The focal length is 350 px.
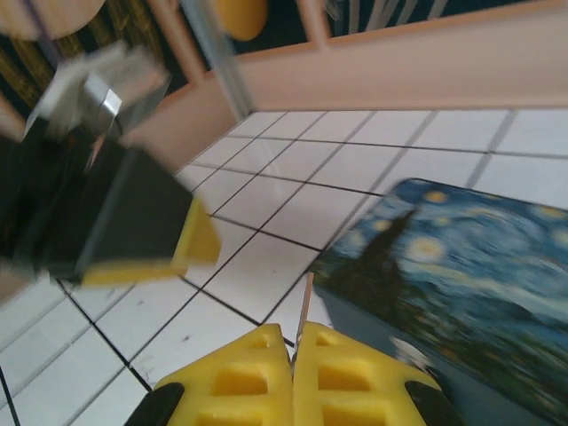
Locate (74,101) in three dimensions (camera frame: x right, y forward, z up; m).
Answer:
(-0.108, 0.180, 0.060)

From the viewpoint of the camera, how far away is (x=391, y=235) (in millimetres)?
243

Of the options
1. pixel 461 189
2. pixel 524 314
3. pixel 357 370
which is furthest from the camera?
pixel 461 189

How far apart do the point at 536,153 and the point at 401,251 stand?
0.251 m

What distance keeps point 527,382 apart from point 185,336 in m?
0.283

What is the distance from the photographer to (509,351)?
160 millimetres

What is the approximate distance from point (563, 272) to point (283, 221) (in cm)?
29.2

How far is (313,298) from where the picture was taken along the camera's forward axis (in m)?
0.324

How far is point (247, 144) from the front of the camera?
0.655 m

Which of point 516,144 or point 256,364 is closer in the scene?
point 256,364

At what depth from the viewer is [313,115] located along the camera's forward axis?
648mm

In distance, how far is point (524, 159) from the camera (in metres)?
0.366

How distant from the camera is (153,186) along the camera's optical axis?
0.155 m

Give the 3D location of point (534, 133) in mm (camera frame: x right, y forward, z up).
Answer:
(284, 392, 94)

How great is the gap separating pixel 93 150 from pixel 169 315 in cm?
25.2

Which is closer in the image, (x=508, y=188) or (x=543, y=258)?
(x=543, y=258)

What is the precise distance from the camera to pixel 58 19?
0.559 metres

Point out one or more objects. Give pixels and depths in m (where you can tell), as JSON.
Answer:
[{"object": "blue painting-print box", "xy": [461, 257], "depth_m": 0.209}, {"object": "key", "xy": [307, 303]}]
